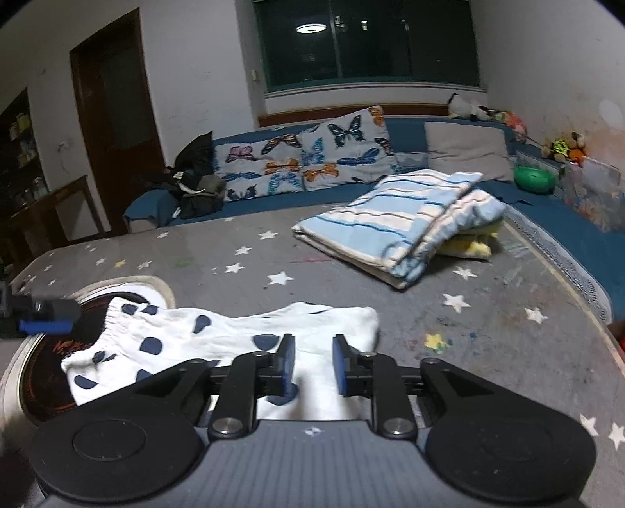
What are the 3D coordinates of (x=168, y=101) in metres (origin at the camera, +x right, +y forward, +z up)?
(-1.061, 1.684, 1.244)

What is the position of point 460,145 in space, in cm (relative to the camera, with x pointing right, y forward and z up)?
(91.3, 151.7, 77.7)

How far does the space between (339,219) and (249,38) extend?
85.58 inches

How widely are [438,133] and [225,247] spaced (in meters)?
1.663

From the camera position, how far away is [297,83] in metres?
2.147

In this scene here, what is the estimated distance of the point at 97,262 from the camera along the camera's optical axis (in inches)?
18.15

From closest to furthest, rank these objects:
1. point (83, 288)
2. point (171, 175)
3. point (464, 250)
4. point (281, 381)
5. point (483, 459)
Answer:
point (483, 459), point (281, 381), point (464, 250), point (83, 288), point (171, 175)

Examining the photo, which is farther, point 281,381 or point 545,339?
point 545,339

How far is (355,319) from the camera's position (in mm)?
220

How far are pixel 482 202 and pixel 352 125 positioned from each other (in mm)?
1517

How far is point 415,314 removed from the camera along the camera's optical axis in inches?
10.06

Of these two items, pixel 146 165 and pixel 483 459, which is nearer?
pixel 483 459

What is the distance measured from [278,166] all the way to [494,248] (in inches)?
60.85

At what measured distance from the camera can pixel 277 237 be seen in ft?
1.384

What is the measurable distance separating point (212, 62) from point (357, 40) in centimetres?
124.9

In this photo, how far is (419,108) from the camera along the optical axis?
1772 millimetres

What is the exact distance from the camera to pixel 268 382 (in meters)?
0.087

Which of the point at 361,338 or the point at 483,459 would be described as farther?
the point at 361,338

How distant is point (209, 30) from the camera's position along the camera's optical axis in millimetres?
1401

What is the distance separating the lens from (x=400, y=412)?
2.39 inches

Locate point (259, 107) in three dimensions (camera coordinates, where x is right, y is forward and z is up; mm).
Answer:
(-407, 1953, 1246)

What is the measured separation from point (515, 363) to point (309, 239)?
0.289 m

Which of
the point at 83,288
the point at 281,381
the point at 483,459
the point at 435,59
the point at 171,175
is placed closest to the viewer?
the point at 483,459
